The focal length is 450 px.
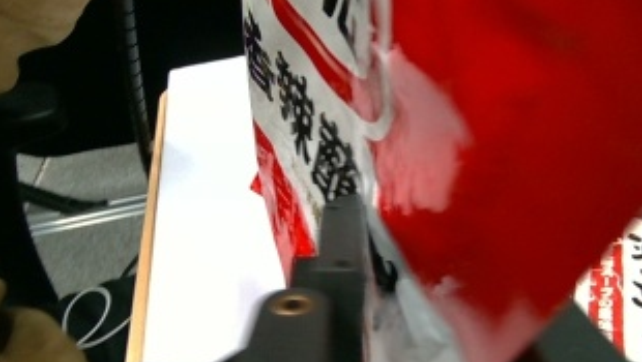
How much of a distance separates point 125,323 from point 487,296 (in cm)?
30.8

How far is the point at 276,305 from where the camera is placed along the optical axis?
0.071m

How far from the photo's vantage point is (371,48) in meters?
0.082

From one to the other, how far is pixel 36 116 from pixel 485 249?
40.9cm

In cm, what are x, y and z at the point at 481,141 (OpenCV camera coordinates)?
(2.0, -0.5, 5.6)

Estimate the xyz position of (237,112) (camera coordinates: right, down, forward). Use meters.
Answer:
(-0.069, -0.056, 0.383)

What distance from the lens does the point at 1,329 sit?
10.37 inches

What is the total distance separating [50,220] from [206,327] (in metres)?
1.321

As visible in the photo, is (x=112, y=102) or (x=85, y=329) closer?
(x=85, y=329)

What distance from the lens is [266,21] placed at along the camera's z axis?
14.3 centimetres

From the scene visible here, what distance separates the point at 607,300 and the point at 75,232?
1.367m

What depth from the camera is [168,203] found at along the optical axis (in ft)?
1.005

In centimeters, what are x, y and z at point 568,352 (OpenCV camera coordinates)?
(3.4, 2.4, 5.9)

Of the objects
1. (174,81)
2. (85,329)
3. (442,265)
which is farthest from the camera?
(174,81)

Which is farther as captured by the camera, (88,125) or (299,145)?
(88,125)

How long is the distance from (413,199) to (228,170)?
10.29 inches

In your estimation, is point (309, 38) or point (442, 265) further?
point (309, 38)

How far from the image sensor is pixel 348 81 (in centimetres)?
9.5

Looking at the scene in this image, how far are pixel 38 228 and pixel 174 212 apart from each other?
124.3 cm

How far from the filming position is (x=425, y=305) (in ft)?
0.261

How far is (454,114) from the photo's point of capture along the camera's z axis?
60 millimetres

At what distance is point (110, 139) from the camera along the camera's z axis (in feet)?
4.544

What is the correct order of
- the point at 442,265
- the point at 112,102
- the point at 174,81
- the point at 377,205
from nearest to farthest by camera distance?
the point at 442,265 → the point at 377,205 → the point at 174,81 → the point at 112,102
